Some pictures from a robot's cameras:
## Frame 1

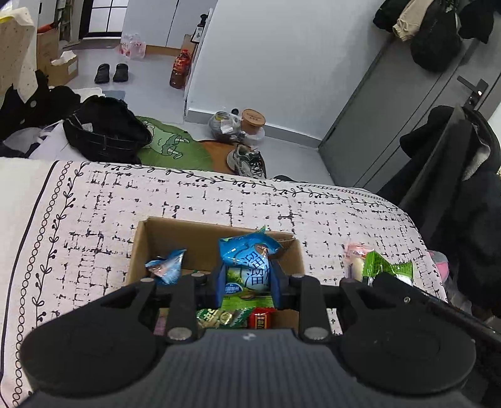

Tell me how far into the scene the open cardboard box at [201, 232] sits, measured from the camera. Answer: 217 millimetres.
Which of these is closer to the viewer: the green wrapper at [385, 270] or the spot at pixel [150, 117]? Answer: The green wrapper at [385, 270].
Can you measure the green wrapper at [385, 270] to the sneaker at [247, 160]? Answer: 896 millimetres.
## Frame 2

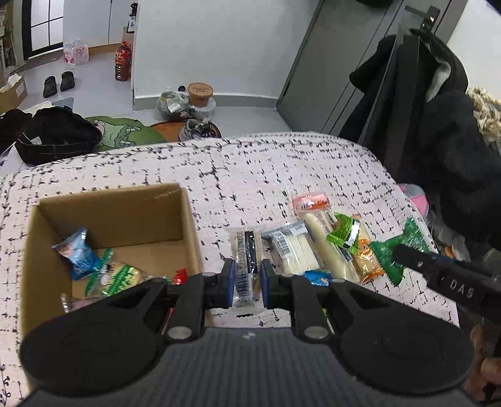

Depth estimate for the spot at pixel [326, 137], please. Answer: 478 millimetres.
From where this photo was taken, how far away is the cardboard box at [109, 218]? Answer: 198 millimetres.
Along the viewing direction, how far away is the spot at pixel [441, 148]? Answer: 325 millimetres.
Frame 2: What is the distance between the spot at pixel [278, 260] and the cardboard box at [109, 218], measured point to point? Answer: 192 millimetres.
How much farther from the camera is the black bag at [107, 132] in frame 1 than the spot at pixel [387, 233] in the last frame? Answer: 384 millimetres.
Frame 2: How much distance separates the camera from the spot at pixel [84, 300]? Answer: 178 millimetres.
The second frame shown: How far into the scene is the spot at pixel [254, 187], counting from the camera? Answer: 339 millimetres.
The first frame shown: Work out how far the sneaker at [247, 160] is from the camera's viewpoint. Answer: 1008 millimetres.
